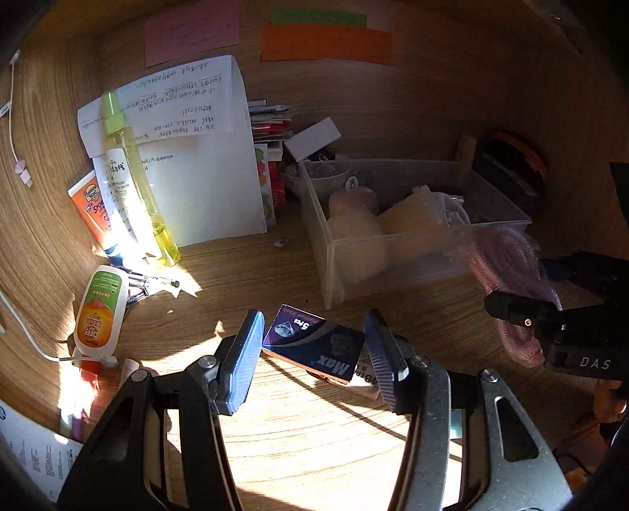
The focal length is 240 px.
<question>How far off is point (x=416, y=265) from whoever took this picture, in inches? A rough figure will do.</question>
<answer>8</answer>
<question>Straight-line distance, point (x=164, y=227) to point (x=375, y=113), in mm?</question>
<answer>362</answer>
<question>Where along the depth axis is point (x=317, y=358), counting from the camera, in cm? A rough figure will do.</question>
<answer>11</answer>
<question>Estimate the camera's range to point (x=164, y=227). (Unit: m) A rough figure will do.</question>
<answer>0.24</answer>
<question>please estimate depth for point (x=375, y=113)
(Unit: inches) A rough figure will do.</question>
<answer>14</answer>
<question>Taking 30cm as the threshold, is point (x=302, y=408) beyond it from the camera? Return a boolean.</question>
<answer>False</answer>
